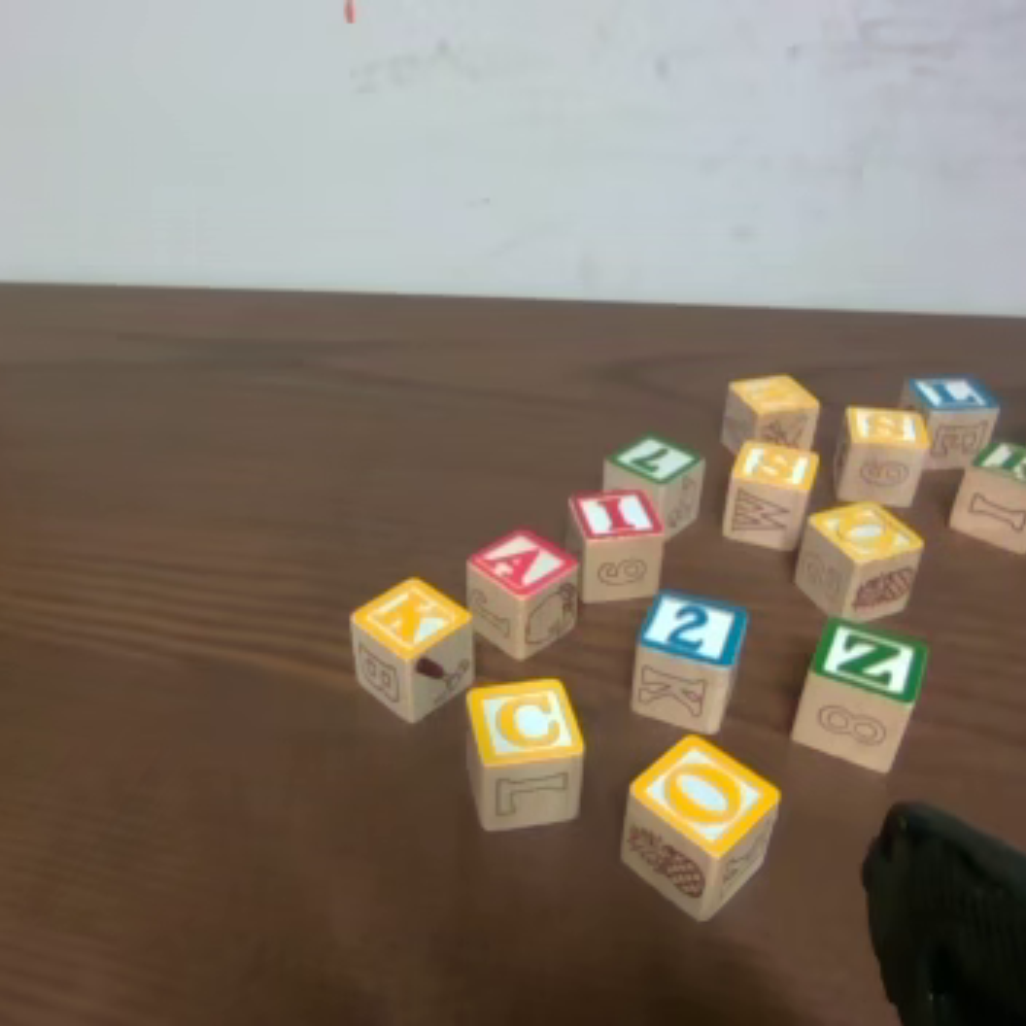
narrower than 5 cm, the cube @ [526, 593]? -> yep
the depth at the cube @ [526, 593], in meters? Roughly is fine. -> 0.32 m
